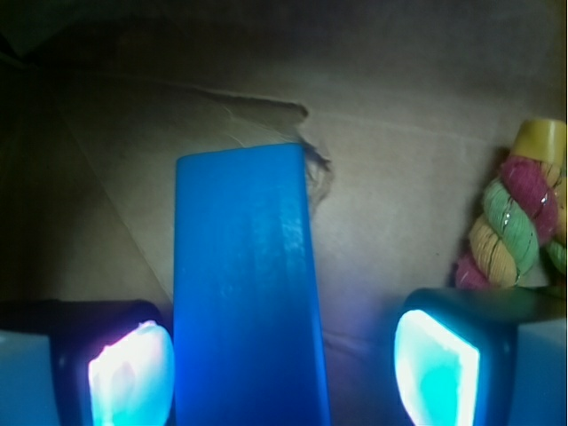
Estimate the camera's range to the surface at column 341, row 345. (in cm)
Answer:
7.3 cm
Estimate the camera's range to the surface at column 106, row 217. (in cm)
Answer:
7.9 cm
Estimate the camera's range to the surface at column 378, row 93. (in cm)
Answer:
8.0 cm
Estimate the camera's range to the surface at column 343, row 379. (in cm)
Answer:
7.2 cm
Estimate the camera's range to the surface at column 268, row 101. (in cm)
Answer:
8.0 cm
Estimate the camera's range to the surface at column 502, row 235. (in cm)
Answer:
6.5 cm
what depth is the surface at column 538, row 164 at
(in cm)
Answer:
6.3 cm
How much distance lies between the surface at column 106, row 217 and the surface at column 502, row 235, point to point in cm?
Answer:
10.1 cm
